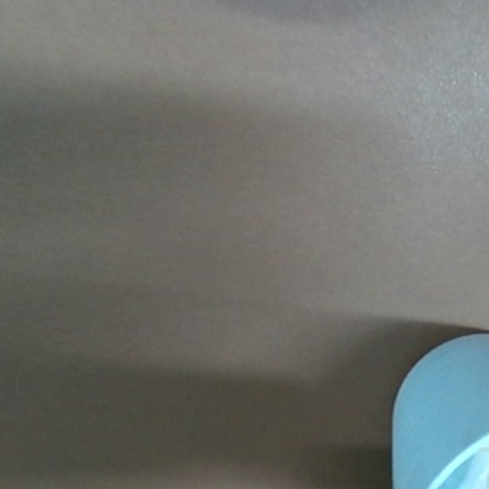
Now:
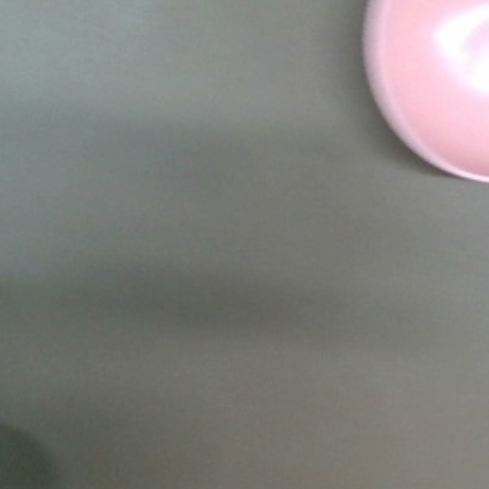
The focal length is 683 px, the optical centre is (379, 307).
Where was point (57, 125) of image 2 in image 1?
out of view
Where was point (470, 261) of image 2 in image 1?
[119, 171]
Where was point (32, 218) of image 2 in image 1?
out of view
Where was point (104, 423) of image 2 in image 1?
out of view
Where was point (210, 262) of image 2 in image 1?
out of view
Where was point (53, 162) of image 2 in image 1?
out of view
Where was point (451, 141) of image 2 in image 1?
out of view
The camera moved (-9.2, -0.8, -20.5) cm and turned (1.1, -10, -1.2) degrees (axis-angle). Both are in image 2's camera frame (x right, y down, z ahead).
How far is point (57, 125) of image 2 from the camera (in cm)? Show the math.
Match in image 1: out of view, so can't triangulate
Depth by eye ≈ 40.2 cm
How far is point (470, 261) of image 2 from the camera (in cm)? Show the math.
Match in image 1: (119, 171)
Lens distortion: small
Without the rotation = (119, 171) rotated by (-1.1, 10, 1.2) degrees = (251, 187)
Shift in x = 251 − 470 = -219 px
Pixels from centre = 251 − 379 = -128 px
Depth = (focal length × move right − pixels from centre × move ahead) / shift = (683 × (-9.2) − (-128) × (-20.5)) / (-219) = (-6283.6 − 2624) / (-219) = -8907.6 / (-219) = 40.7 cm
